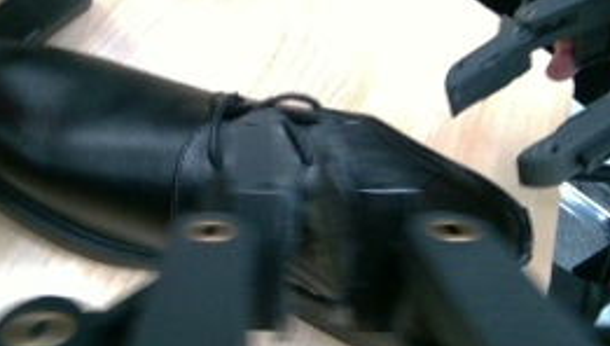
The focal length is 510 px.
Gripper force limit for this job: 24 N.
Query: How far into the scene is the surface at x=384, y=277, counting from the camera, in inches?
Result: 3.2
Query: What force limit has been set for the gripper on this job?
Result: 24 N
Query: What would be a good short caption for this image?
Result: A gripper reaches toward a black leather shoe on a pale wooden table.
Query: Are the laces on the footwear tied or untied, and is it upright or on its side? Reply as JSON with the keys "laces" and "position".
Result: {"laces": "tied", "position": "upright"}
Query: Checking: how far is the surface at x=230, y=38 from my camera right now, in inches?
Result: 13.3
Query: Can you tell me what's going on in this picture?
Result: A black lace-up leather shoe sits on a light wooden surface, with dark gripper fingers in front of it and another dark jaw-like device at the right.
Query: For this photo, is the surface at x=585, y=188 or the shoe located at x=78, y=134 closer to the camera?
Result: shoe located at x=78, y=134
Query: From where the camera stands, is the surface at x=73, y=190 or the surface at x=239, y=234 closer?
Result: surface at x=239, y=234
